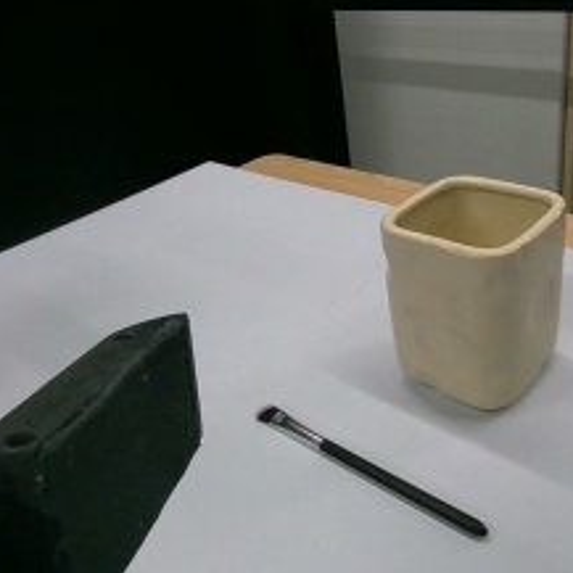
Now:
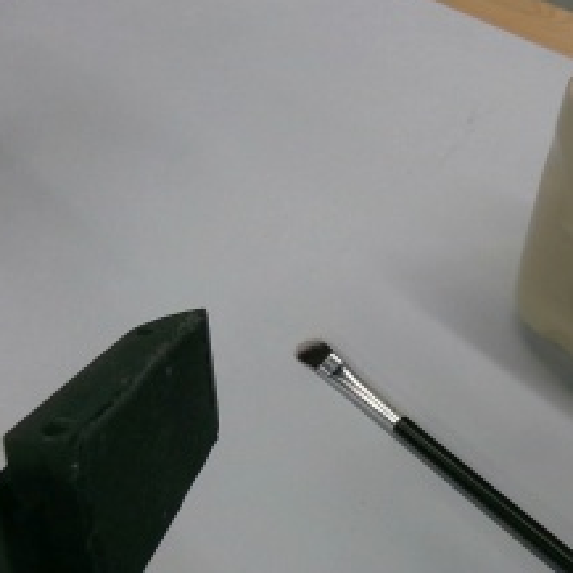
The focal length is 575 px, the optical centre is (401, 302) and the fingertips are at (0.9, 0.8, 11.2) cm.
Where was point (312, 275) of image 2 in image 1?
[267, 371]
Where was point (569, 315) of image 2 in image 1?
[421, 355]
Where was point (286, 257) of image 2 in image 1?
[249, 362]
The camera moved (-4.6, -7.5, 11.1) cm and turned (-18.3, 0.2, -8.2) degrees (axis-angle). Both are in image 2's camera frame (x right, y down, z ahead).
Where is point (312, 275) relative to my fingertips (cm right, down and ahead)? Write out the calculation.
In image 1: (267, 371)
Lens distortion: small
Without the rotation = (267, 371) rotated by (18.3, -0.2, 8.2) degrees = (267, 165)
Disparity in y = 165 − 275 = -110 px
Pixels from centre = 165 − 302 = -137 px
Depth = (focal length × move down − pixels from centre × move ahead) / disparity = (575 × (-7.5) − (-137) × 11.1) / (-110) = (-4312.5 − (-1520.7)) / (-110) = -2791.8 / (-110) = 25.4 cm
Right of the camera = (x − centre x) × depth / focal length = (312 − 401) × 25.4 / 575 = -3.9 cm
Down from the camera = (y − centre y) × depth / focal length = (275 − 302) × 25.4 / 575 = -1.2 cm
From the fingertips = (right, down, depth) − fingertips = (-3.9, -1.2, 25.4) − (0.9, 0.8, 11.2) = (-4.8, -2.0, 14.2) cm
If I closed now, would that point be between the fingertips? no
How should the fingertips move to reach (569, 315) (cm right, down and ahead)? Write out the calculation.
In image 1: (421, 355)
Lens distortion: small
Without the rotation = (421, 355) rotated by (18.3, -0.2, 8.2) degrees = (425, 172)
Disparity in x = 425 − 569 = -144 px
Pixels from centre = 425 − 401 = 24 px
Depth = (focal length × move right − pixels from centre × move ahead) / disparity = (575 × (-4.6) − 24 × 11.1) / (-144) = (-2645 − 266.4) / (-144) = -2911.4 / (-144) = 20.2 cm
Right of the camera = (x − centre x) × depth / focal length = (569 − 401) × 20.2 / 575 = 5.9 cm
Down from the camera = (y − centre y) × depth / focal length = (315 − 302) × 20.2 / 575 = 0.5 cm
From the fingertips = (right, down, depth) − fingertips = (5.9, 0.5, 20.2) − (0.9, 0.8, 11.2) = (5.0, -0.3, 9.0) cm
If I closed now, would that point be between the fingertips? no
